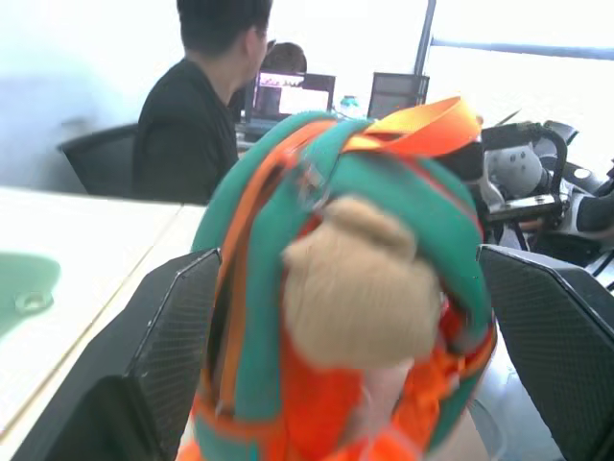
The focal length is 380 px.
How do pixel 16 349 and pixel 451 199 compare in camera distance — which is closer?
pixel 451 199

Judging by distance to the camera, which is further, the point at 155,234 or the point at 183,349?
the point at 155,234

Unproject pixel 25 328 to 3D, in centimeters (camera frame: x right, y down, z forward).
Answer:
(-29.6, 10.2, 39.2)

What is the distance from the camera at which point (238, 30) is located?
2.780ft

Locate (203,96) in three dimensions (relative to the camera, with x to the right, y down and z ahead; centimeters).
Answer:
(-23.4, -30.8, 85.3)

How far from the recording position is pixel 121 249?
551 millimetres

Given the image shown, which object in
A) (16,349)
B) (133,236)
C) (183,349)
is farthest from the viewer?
(133,236)

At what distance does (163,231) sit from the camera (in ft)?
2.03

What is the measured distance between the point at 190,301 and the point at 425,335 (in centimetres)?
7.6

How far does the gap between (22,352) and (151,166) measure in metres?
0.57

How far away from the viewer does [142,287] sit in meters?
0.07

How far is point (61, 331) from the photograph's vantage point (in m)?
0.40

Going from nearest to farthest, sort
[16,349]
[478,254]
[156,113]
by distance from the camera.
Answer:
[478,254] < [16,349] < [156,113]

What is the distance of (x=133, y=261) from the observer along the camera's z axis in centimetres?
52.8

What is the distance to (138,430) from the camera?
0.199 ft

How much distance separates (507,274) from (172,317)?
0.08 m

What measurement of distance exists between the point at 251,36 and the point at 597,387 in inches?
37.38

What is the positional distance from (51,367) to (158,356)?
382mm

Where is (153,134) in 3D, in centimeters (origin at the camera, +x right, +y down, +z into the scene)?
(-34.6, -22.0, 85.2)

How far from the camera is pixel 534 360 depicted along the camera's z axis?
7.9cm

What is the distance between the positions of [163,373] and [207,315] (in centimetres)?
2.7

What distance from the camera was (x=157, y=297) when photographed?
0.07 m

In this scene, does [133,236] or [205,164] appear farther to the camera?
[205,164]
